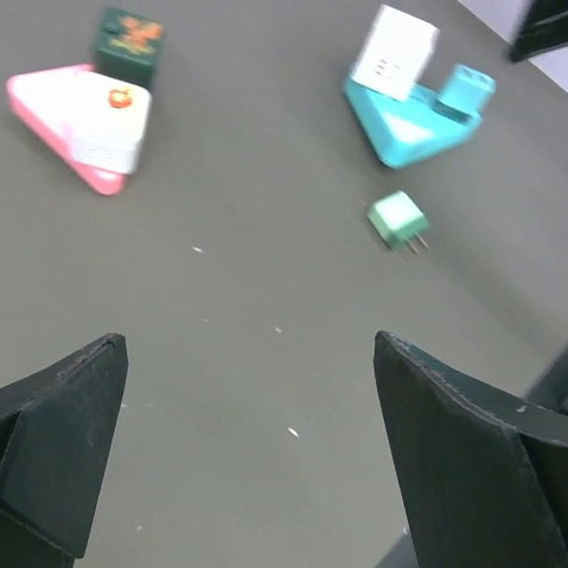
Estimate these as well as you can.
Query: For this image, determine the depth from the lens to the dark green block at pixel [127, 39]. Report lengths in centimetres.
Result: About 40.9 centimetres
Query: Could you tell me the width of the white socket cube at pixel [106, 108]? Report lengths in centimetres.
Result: About 6.3 centimetres
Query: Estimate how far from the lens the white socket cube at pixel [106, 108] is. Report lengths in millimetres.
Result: About 375 millimetres
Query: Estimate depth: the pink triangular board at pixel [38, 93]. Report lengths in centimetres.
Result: About 42.4 centimetres
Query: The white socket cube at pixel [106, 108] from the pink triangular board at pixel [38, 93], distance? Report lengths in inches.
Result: About 3.9 inches
